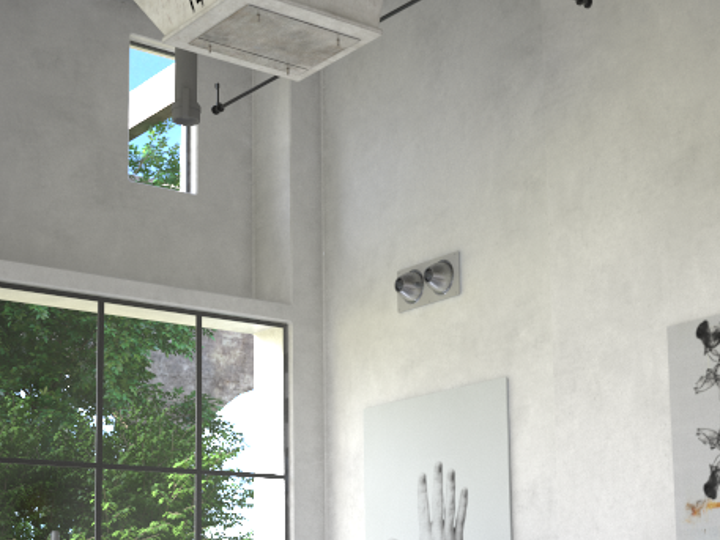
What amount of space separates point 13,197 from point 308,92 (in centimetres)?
369

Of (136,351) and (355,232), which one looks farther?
(136,351)

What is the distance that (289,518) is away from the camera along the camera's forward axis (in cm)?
1534

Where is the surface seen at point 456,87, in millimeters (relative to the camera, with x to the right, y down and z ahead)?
(1017, -1892, 14751)

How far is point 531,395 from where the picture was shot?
43.0 ft

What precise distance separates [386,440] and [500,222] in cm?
271

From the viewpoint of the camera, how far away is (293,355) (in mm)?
15773

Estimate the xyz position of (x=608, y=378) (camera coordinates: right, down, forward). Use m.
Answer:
(2.13, 0.92, 11.70)

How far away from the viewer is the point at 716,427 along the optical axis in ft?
34.9

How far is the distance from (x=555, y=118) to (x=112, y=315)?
24.1 m

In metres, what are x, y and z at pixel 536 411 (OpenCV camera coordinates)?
(1.67, 1.34, 13.02)

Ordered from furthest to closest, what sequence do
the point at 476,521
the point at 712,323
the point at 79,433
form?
the point at 79,433 > the point at 476,521 > the point at 712,323

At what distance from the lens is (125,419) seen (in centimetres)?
3411

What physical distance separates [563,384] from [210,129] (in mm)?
6364

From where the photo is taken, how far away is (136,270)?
1574 centimetres

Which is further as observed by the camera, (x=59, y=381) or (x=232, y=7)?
(x=59, y=381)

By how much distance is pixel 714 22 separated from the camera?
1138cm

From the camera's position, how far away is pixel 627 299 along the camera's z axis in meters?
11.7

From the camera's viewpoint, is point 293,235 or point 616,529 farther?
point 293,235

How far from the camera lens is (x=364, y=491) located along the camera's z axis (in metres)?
15.0

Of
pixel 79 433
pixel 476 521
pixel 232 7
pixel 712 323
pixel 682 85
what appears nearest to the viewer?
pixel 232 7

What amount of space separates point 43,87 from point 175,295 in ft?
8.83

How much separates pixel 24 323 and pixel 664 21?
24812 millimetres
